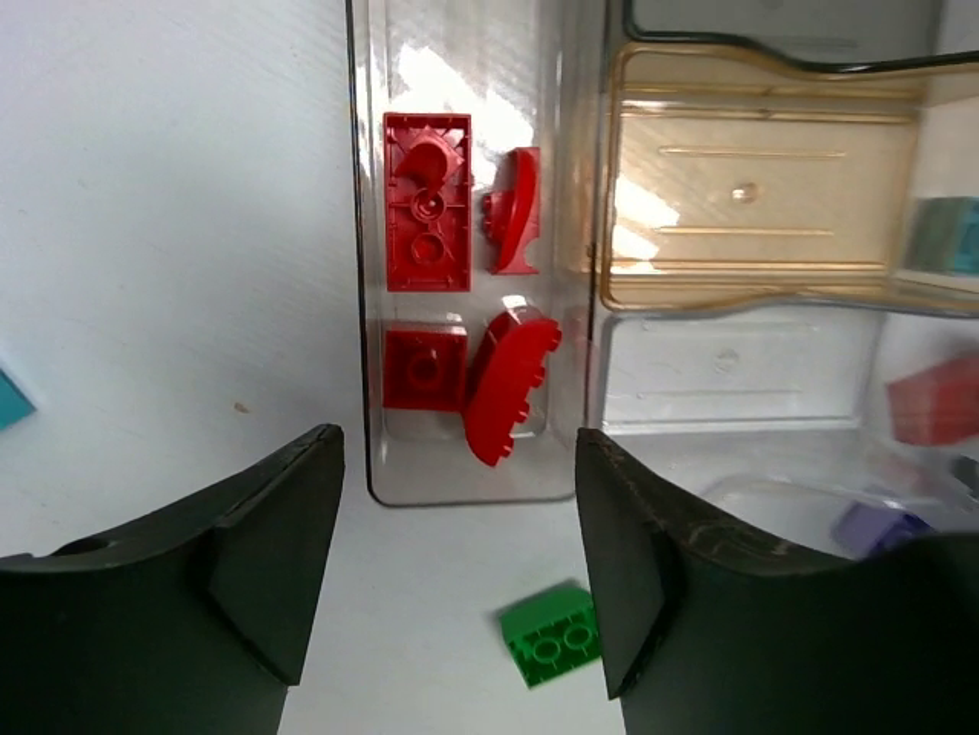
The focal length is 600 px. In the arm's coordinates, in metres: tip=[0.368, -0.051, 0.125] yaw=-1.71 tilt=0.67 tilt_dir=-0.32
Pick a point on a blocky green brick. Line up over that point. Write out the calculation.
Blocky green brick: pixel (548, 628)
Where the gripper would land: (434, 365)
Offset right in the image ≈ 0.051 m
Offset up in the image ≈ -0.129 m
Image right, in the arm's axes = (cos(yaw), sin(yaw)) = (cos(-1.71), sin(-1.71)) = (-0.139, -0.990)
Image up, in the arm's axes = (-sin(yaw), cos(yaw)) = (0.990, -0.139)
Move = offset right * image right + offset up * image up = 0.051 * (-0.139, -0.990) + (-0.129) * (0.990, -0.139) = (-0.135, -0.033) m
Target = tip + move = (0.368, -0.051) + (-0.135, -0.033) = (0.233, -0.084) m
Length of the move = sqrt((-0.135)^2 + (-0.033)^2) = 0.139 m
Lined up before the move (within 0.02 m)? 0.139 >= 0.02, so no
